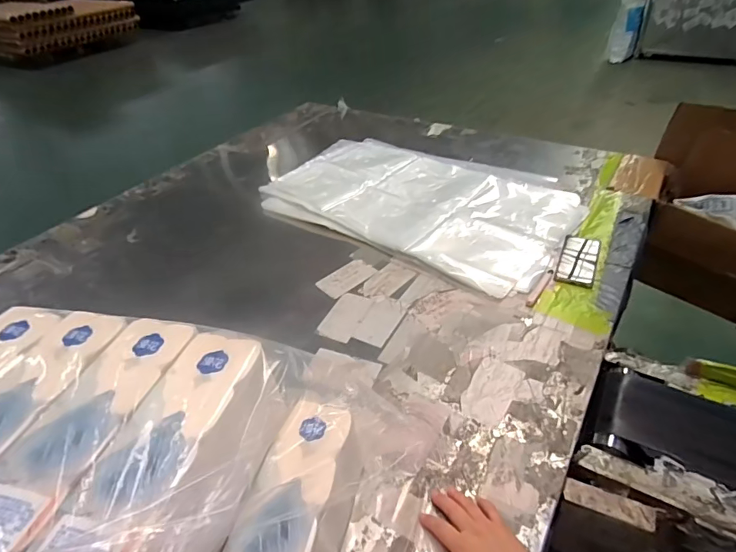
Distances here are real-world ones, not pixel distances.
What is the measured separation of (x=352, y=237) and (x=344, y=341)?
323 mm

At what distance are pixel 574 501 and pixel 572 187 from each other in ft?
2.726

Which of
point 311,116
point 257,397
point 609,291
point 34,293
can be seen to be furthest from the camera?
point 311,116

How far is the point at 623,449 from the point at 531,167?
89.6 cm

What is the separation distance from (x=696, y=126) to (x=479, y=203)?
0.602m

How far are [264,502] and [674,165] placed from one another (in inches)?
51.95

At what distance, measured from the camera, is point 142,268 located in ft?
3.581

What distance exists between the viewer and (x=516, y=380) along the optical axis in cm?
74.4

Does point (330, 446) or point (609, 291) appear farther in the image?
point (609, 291)

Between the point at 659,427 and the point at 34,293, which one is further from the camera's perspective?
the point at 34,293

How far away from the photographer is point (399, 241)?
1037 millimetres

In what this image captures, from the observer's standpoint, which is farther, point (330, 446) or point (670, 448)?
point (670, 448)

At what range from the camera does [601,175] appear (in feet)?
3.908

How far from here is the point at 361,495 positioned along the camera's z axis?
631 mm

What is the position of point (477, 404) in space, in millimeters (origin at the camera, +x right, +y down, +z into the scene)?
(178, 209, 724)

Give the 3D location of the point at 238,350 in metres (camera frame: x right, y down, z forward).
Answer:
(-0.148, 0.086, 0.520)

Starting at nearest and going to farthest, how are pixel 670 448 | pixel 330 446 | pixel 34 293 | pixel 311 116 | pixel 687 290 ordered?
pixel 330 446 → pixel 670 448 → pixel 34 293 → pixel 687 290 → pixel 311 116

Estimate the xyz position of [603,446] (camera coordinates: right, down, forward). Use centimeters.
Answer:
(34.9, 25.2, 65.2)

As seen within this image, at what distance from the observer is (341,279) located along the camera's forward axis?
3.245ft

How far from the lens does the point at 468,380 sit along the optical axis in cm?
76.0

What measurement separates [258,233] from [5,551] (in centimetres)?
85.2

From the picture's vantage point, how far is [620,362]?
29.64 inches

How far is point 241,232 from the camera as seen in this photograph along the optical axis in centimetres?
117.2
